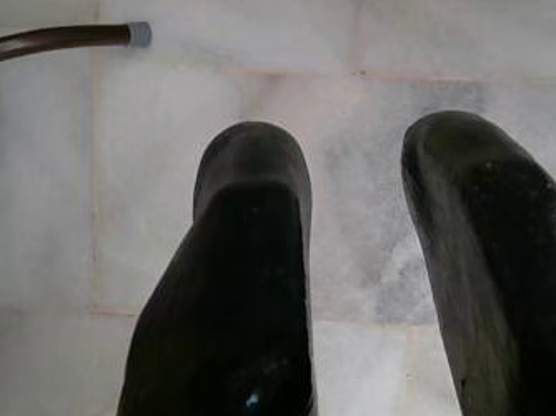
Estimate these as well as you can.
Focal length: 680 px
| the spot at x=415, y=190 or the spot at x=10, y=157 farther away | spot at x=10, y=157 |
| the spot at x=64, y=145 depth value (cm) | 70 |
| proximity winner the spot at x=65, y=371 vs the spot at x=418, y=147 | spot at x=418, y=147 |
